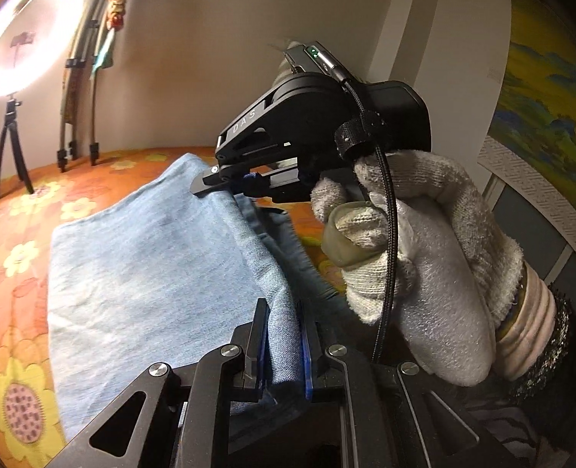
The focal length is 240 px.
- Which of the two, the spot at pixel (130, 160) or the spot at pixel (210, 138), is further from the camera?
A: the spot at pixel (130, 160)
B: the spot at pixel (210, 138)
- B
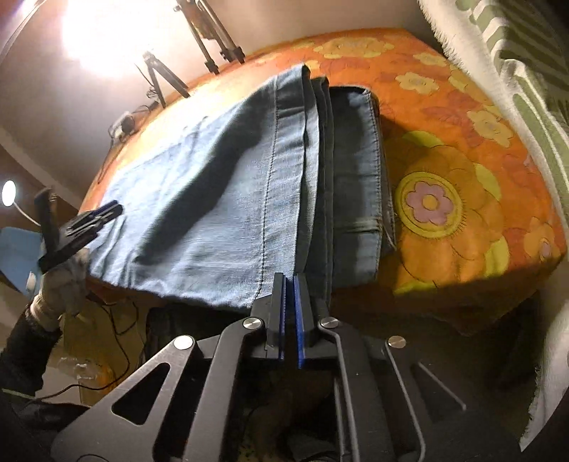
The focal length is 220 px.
- Which of the two, the spot at pixel (299, 125) or the spot at pixel (438, 72), is further from the camera?
A: the spot at pixel (438, 72)
B: the spot at pixel (299, 125)
- A
